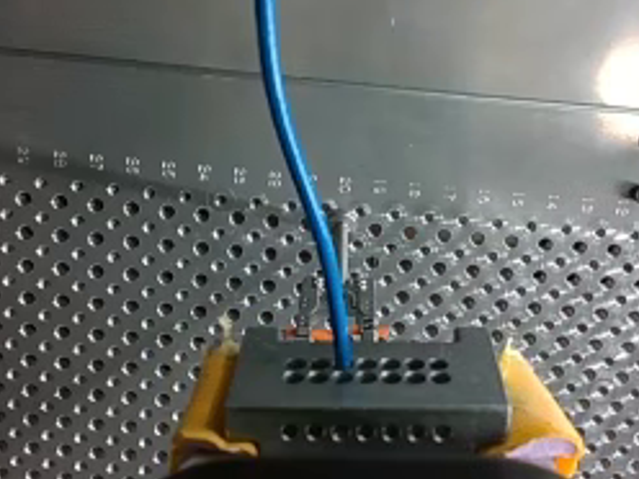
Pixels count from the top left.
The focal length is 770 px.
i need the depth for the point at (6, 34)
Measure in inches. ~16.7 inches
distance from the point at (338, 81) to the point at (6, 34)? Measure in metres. ~0.178 metres
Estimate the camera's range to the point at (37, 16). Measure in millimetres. ~422 millimetres
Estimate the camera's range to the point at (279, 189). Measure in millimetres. ~443 millimetres
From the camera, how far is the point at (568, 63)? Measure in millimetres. ~419 millimetres
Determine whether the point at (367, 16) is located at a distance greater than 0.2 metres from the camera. yes
